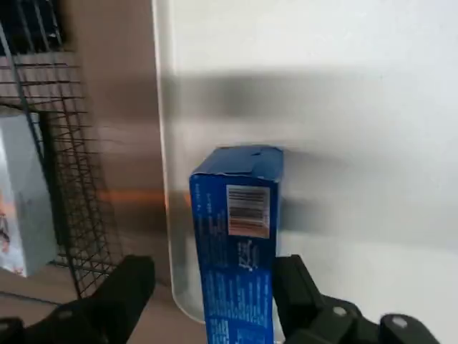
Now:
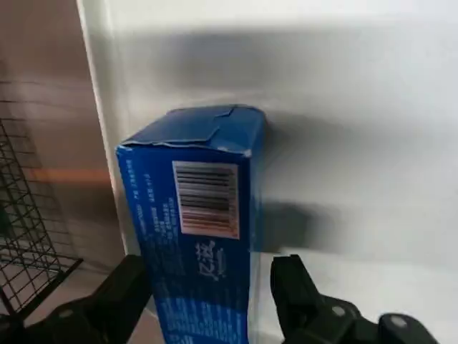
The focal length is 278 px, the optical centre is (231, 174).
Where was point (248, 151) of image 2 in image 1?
[277, 179]
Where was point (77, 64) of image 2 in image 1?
[146, 115]
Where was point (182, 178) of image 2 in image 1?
[232, 196]
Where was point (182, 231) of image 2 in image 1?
[229, 233]
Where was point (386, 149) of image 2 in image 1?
[372, 177]
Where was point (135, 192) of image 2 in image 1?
[199, 206]
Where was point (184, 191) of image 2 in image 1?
[233, 205]
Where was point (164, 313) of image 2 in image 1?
[207, 300]
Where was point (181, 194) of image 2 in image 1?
[230, 207]
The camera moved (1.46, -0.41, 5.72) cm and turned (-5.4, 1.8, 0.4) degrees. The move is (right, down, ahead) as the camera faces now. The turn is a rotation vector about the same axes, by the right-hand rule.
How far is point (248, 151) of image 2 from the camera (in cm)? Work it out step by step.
Same point in image 1: (277, 179)
Lens distortion: small
Corrected for the turn = (277, 179) rotated by (5.4, -1.8, -0.4) degrees = (268, 153)
Shift in x = 268 − 248 = 20 px
Pixels from centre = 268 − 231 = 37 px
Depth = (focal length × move right − pixels from centre × move ahead) ÷ shift = (278 × 1.46 − 37 × 5.72) ÷ 20 = (405.88 − 211.64) ÷ 20 = 194.24 ÷ 20 = 9.7 cm
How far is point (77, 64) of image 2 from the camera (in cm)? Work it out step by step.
Same point in image 1: (146, 115)
Lens distortion: small
Corrected for the turn = (146, 115) rotated by (5.4, -1.8, -0.4) degrees = (134, 87)
Shift in x = 134 − 77 = 57 px
Pixels from centre = 134 − 231 = -97 px
Depth = (focal length × move right − pixels from centre × move ahead) ÷ shift = (278 × 1.46 − (-97) × 5.72) ÷ 57 = (405.88 − (-554.84)) ÷ 57 = 960.72 ÷ 57 = 16.9 cm
